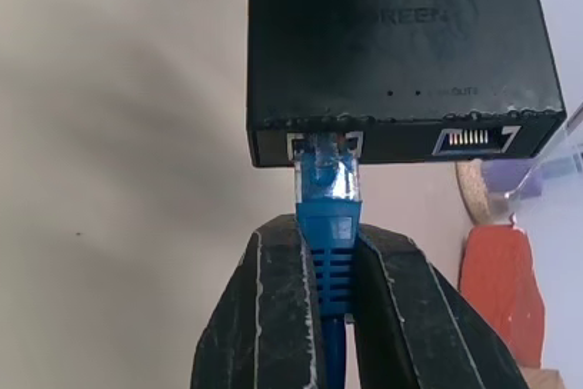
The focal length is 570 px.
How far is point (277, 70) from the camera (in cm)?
10.8
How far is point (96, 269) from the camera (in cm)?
16.0
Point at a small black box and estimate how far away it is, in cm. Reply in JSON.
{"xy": [419, 47], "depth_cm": 11.1}
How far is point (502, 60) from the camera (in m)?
0.110
